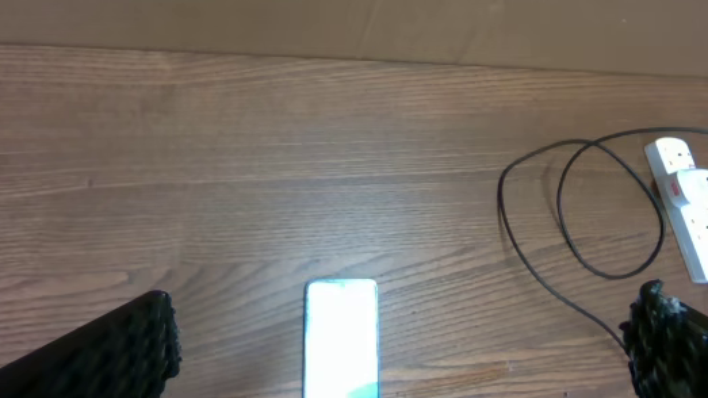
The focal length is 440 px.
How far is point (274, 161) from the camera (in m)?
0.506
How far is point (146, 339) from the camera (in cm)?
8.2
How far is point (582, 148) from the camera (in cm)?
63.4
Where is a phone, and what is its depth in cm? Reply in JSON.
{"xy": [341, 307], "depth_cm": 46.0}
